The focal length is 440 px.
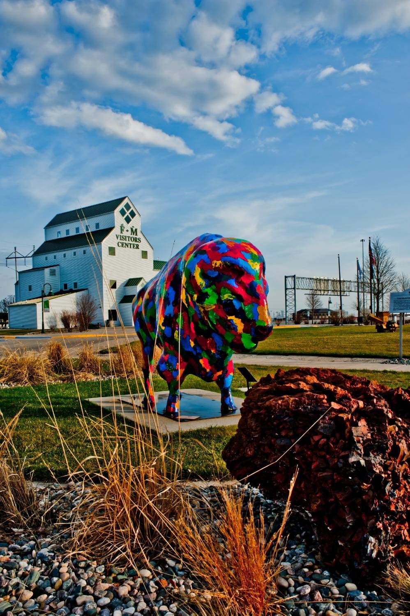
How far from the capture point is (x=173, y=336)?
14.0ft

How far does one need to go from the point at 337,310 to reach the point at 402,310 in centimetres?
4455

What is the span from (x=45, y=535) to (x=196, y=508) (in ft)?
2.83

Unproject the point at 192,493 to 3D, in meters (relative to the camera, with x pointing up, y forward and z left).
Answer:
(-1.19, 2.79, 0.08)

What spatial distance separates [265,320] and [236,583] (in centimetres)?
212

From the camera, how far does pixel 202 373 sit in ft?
14.1

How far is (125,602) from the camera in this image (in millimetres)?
1870

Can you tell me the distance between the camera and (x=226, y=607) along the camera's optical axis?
1.70 m

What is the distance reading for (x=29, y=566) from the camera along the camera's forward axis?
2.13m

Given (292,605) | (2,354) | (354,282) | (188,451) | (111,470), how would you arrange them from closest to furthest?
(292,605)
(111,470)
(188,451)
(2,354)
(354,282)

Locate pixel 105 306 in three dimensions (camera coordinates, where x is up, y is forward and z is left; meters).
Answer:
(0.13, 38.72, 8.80)

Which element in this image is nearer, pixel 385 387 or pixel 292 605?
pixel 292 605

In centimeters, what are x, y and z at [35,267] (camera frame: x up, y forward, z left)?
(421, 4491, 1748)

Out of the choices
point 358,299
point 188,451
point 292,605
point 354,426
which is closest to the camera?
point 292,605

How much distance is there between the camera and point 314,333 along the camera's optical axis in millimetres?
24484

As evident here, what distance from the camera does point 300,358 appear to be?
1324 centimetres

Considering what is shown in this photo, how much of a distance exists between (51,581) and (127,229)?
4021 cm

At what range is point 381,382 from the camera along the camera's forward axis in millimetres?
7957

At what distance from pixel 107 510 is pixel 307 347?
46.7ft

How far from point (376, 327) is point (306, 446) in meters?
22.8

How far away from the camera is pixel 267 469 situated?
244cm

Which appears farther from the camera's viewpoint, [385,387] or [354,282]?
[354,282]

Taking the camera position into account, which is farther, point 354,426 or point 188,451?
point 188,451
